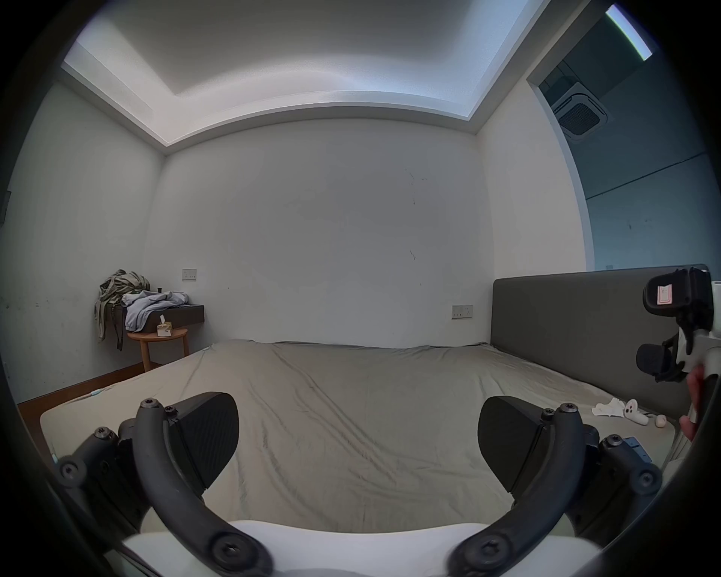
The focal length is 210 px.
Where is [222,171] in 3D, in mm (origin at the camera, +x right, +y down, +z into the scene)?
(-1211, -1038, 1436)

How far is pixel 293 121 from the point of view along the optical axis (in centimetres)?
144.6

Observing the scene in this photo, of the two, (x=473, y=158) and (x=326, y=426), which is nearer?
(x=326, y=426)

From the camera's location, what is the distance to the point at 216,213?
4.721 ft

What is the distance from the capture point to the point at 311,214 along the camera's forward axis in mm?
1458

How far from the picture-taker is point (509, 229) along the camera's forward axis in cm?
125.9

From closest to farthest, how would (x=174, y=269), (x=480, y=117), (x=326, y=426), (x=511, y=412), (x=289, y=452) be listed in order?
1. (x=511, y=412)
2. (x=289, y=452)
3. (x=326, y=426)
4. (x=480, y=117)
5. (x=174, y=269)

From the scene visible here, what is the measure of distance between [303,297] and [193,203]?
4.535ft

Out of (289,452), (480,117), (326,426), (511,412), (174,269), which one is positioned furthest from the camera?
(174,269)

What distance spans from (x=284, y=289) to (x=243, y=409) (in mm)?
986

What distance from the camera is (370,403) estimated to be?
692 mm

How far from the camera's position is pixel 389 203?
1.47m

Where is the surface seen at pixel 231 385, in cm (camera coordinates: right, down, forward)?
(-53.1, 39.3, 71.6)

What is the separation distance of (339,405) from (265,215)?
139.8 centimetres

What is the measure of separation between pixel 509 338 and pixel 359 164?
165.8cm

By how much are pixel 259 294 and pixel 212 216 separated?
80.4 centimetres

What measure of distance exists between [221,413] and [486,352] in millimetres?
1531

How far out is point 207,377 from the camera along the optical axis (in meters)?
0.73

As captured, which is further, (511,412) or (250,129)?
(250,129)

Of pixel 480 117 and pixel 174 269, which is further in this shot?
pixel 174 269

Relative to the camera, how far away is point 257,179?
1.45 meters

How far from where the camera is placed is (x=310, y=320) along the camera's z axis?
1.46 meters

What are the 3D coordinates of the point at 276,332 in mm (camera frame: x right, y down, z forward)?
(-613, 312, 1459)
